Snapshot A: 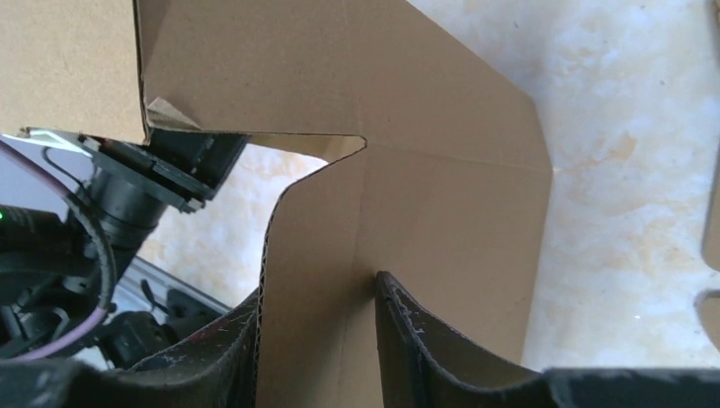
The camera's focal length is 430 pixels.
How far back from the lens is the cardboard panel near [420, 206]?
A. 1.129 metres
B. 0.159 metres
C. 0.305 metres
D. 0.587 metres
B
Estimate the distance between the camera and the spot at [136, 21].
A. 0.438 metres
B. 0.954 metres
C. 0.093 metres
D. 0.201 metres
C
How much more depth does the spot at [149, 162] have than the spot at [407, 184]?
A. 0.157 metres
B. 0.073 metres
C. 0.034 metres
A
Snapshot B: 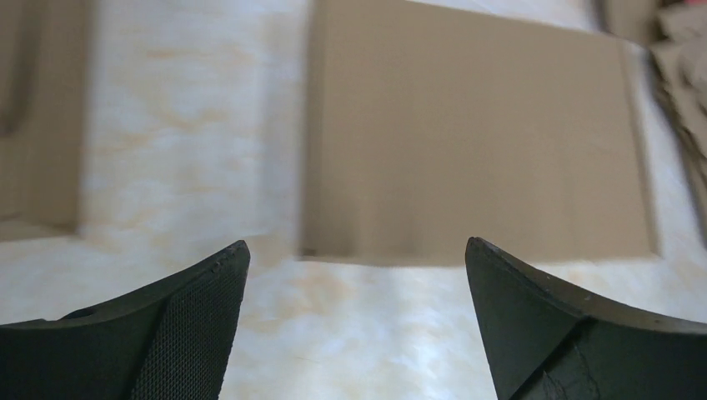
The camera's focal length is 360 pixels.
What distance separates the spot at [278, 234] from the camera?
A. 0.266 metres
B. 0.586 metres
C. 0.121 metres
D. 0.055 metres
A
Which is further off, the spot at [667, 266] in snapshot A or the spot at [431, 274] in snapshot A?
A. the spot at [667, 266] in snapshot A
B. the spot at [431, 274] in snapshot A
A
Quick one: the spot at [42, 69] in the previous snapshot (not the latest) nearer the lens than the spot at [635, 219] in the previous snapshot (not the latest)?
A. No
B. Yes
B
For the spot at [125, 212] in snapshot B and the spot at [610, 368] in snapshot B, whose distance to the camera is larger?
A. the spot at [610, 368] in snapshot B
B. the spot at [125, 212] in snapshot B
B
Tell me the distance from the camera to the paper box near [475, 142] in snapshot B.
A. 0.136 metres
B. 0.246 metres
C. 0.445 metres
B
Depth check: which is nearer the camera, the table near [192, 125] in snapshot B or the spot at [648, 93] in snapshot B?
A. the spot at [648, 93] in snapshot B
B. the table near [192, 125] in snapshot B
B
